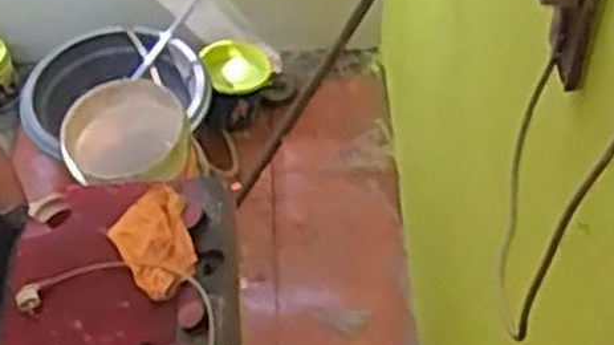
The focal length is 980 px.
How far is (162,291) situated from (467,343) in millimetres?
1025

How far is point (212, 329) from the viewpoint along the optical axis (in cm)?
171.8

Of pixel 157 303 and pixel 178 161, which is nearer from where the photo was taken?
pixel 157 303

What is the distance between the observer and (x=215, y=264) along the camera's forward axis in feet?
5.949

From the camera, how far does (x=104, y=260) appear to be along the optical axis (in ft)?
6.178

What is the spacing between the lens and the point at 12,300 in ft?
5.830

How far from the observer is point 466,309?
2560 millimetres

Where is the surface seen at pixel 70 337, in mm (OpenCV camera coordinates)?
(-419, 293, 1753)

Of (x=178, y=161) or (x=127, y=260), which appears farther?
(x=178, y=161)

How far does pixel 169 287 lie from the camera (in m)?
1.819

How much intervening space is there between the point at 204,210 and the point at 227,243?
0.089 metres

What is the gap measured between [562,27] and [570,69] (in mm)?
58

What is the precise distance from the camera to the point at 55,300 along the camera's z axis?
1.877 metres

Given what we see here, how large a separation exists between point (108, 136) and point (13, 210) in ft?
1.126

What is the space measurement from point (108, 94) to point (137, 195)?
718 mm

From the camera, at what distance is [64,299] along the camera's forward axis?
1896 mm

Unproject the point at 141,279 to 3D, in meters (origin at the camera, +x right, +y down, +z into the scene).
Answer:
(-0.307, 0.198, 1.831)

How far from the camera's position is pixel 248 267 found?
2898mm

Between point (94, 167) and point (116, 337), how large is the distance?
1030 mm

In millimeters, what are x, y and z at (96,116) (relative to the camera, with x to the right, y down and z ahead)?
(-550, -147, 2602)
